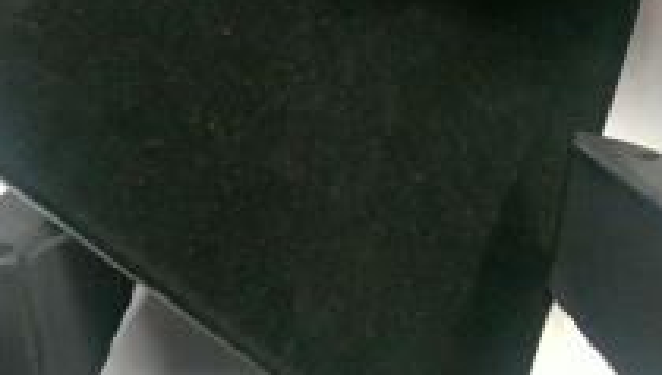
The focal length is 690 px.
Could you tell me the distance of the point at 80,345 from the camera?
0.085 m

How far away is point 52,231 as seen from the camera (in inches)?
3.18

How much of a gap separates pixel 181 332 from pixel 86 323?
3.5cm

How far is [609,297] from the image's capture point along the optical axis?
0.297ft

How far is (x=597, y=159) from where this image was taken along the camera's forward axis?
0.095 m

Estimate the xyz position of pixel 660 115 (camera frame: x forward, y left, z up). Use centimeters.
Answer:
(16.2, -7.6, 1.7)

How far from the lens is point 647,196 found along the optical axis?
83mm

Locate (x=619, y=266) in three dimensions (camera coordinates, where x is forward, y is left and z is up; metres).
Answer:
(0.088, -0.037, -0.010)

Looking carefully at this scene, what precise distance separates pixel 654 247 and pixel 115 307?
7.0 cm

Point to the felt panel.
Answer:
[266,149]

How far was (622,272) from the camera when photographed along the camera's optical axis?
0.288ft

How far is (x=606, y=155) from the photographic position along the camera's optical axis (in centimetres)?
9.5

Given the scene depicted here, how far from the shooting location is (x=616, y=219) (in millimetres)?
89
